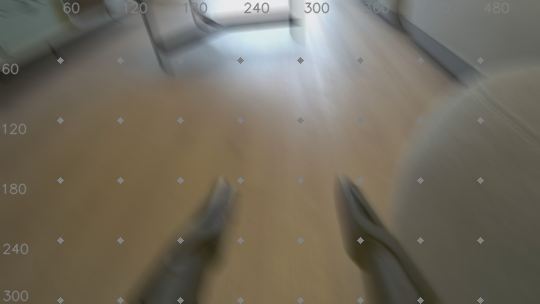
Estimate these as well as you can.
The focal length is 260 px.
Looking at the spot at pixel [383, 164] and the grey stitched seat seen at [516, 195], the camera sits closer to the grey stitched seat seen at [516, 195].
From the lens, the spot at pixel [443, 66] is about 94.5 centimetres away.
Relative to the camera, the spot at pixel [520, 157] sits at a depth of 17.2 centimetres.
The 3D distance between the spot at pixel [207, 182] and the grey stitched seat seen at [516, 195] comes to 57.0 centimetres.
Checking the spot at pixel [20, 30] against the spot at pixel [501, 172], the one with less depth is the spot at pixel [501, 172].
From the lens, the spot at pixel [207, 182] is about 63.8 centimetres away.
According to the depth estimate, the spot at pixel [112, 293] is 46.0 centimetres from the camera.
